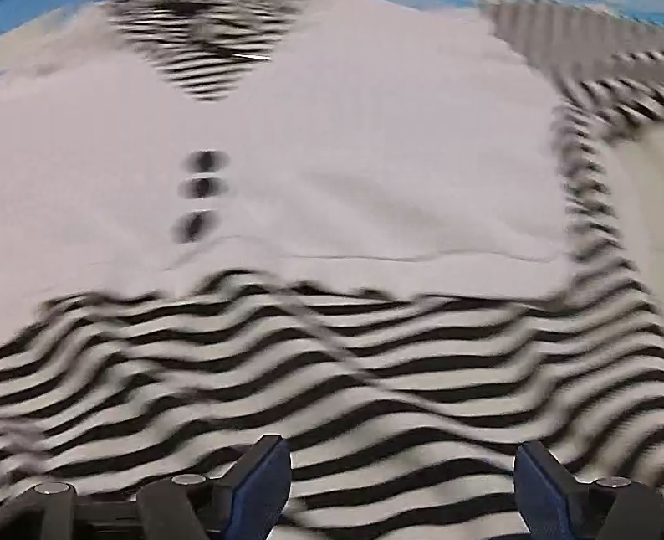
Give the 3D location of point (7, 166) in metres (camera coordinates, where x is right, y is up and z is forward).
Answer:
(-0.262, 0.085, 0.450)

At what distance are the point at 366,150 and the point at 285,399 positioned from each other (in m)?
0.190

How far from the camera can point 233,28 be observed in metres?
0.541

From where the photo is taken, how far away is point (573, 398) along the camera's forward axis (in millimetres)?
230

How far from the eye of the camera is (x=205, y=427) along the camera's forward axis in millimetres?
245

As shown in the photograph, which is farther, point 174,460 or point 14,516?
point 174,460

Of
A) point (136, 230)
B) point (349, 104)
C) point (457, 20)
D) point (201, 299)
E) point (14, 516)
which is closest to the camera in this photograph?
point (14, 516)

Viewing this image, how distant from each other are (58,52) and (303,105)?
0.289 meters

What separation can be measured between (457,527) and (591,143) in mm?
268

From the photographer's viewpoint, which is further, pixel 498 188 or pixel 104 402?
pixel 498 188

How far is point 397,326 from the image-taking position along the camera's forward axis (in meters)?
0.281

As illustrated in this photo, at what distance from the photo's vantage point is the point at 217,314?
295 mm

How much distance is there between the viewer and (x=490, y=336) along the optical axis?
26.7 centimetres

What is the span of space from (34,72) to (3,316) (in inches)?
13.00

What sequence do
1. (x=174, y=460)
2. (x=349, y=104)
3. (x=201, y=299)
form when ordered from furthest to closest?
(x=349, y=104)
(x=201, y=299)
(x=174, y=460)

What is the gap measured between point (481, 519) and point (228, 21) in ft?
1.621

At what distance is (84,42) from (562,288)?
1.632 ft

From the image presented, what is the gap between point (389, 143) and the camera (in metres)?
0.392

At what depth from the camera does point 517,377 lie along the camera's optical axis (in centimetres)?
24.9

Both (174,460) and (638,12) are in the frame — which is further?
(638,12)

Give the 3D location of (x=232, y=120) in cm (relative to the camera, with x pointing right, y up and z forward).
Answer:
(-7.3, 10.6, 43.8)

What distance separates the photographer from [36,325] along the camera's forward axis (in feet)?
1.042

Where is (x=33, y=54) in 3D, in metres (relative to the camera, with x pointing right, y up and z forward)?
(-0.315, 0.224, 0.572)
